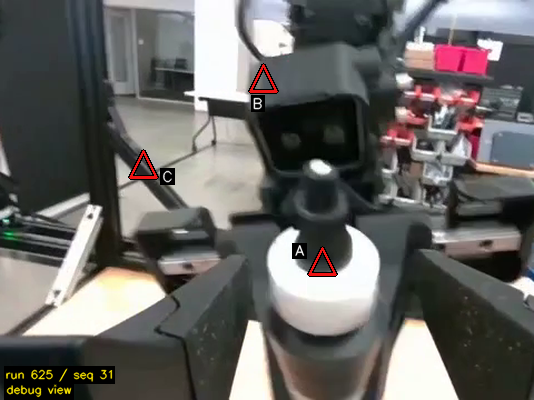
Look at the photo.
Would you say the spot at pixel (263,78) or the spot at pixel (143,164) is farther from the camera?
The spot at pixel (143,164)
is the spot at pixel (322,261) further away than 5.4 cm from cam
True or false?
True
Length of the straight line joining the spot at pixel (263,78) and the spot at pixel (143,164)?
44.1 cm
